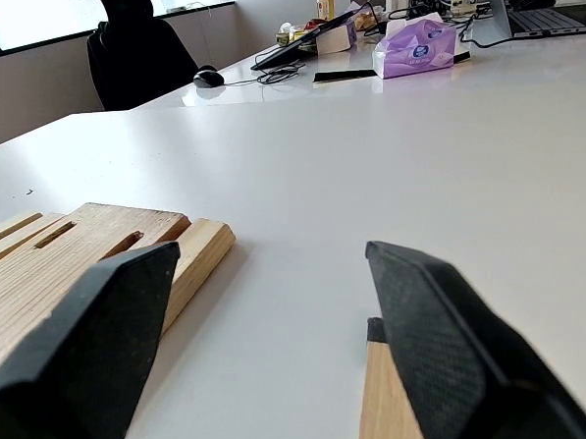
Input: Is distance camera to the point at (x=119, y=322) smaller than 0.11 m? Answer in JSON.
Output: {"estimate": true}
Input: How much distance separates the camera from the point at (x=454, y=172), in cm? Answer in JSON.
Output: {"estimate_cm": 26.8}
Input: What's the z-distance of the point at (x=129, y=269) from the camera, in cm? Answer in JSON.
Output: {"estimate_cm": 7.3}
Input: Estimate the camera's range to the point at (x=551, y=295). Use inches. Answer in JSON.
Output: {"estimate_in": 6.2}
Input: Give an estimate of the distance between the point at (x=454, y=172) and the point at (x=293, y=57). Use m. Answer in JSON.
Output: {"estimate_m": 0.774}
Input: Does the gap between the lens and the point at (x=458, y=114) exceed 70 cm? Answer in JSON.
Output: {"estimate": false}
